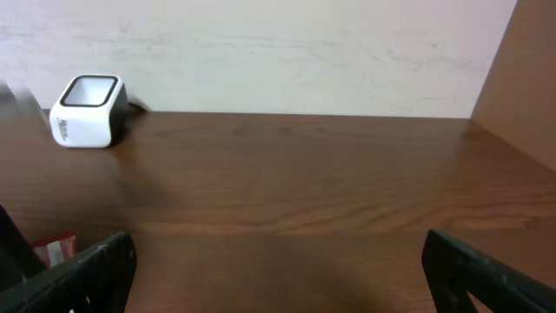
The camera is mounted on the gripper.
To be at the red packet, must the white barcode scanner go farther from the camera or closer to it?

Closer.

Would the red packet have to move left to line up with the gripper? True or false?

False.

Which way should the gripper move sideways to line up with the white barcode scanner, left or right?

Left.

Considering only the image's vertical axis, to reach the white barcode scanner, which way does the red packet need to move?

Up.

